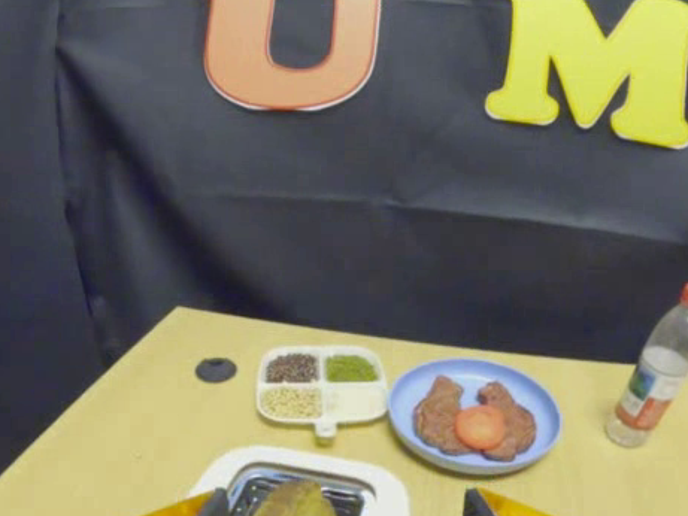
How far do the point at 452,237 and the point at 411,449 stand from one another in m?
0.410

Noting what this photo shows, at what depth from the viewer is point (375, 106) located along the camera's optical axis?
0.718 metres

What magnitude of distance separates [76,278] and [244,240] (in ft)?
1.088

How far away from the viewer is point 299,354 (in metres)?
0.621

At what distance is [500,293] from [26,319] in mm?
812

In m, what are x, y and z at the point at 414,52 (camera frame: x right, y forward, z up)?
(0.106, 0.683, 0.370)

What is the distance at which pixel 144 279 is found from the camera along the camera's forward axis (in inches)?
32.31

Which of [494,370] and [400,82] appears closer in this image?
[494,370]

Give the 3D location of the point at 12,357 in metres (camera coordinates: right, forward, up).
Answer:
(-0.564, 0.655, -0.179)

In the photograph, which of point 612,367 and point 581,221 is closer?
point 612,367

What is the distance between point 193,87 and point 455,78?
422mm

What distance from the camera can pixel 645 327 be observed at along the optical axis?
0.744 m

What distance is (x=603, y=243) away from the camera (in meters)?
0.713

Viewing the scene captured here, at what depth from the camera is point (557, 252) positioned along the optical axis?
2.412 feet

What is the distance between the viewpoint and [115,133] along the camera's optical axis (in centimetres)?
73.5

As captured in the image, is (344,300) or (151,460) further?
(344,300)

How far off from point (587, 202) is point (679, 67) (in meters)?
0.333

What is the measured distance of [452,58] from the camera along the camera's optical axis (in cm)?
67.7

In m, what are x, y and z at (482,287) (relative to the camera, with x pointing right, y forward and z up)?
(0.230, 0.776, -0.053)

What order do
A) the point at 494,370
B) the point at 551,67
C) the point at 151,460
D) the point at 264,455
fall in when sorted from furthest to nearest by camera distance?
the point at 551,67 > the point at 494,370 > the point at 151,460 > the point at 264,455

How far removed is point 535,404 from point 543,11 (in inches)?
26.40

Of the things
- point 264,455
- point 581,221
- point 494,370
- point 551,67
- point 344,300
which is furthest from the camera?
point 344,300

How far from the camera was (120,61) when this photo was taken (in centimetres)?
69.6
